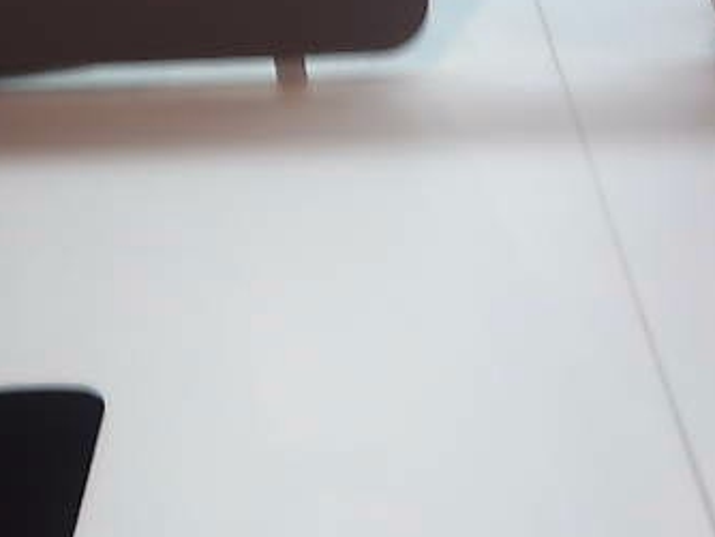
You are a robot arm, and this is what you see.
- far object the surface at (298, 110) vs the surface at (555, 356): the surface at (298, 110)
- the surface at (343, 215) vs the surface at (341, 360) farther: the surface at (343, 215)
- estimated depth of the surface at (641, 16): 82.2 cm
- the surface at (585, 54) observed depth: 77.2 cm
